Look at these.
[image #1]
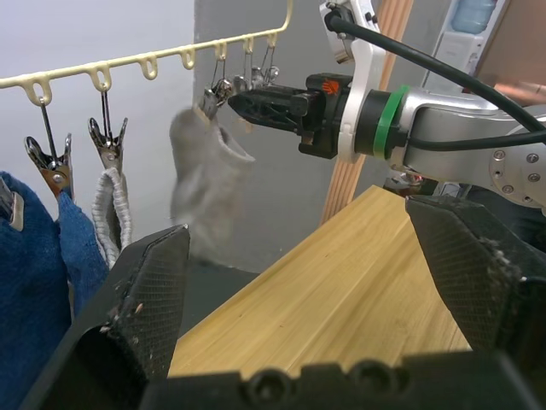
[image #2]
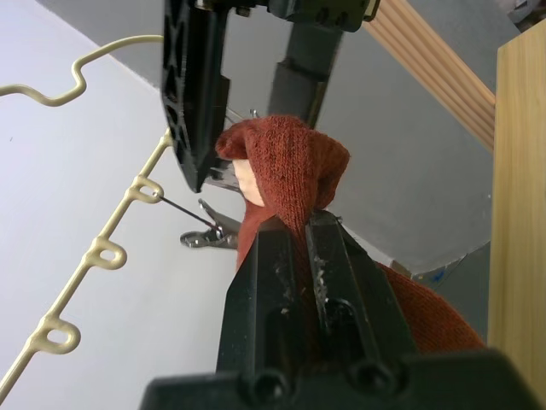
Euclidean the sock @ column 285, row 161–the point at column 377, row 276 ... 1.6 inches
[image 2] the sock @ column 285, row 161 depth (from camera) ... 3.8 inches
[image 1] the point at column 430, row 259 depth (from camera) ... 3.7 inches
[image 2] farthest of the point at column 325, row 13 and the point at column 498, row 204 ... The point at column 498, row 204
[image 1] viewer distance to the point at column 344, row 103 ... 9.6 inches
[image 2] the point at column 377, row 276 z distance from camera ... 2.8 inches
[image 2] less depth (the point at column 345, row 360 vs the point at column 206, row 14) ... The point at column 345, row 360
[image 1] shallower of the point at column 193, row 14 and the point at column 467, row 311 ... The point at column 467, row 311
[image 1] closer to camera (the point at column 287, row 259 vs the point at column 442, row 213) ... The point at column 442, row 213
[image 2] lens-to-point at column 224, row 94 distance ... 5.0 inches
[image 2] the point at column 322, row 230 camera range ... 3.3 inches
